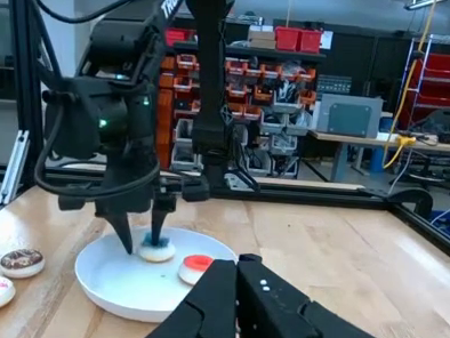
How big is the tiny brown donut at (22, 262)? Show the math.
Real size ≈ 4.7 cm
Opposite edges: (0, 263), (43, 263)
Size in the image = 43 - 0 = 43 px
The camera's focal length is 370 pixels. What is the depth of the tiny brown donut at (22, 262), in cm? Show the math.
Distance from the camera = focal length × real size / size in the image = 370 × 4.7 / 43 = 40.4 cm
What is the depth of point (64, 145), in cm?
35.4
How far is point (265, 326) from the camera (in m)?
0.073
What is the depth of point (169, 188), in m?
0.455
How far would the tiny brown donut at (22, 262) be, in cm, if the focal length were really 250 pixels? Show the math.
Distance from the camera = focal length × real size / size in the image = 250 × 4.7 / 43 = 27.3 cm
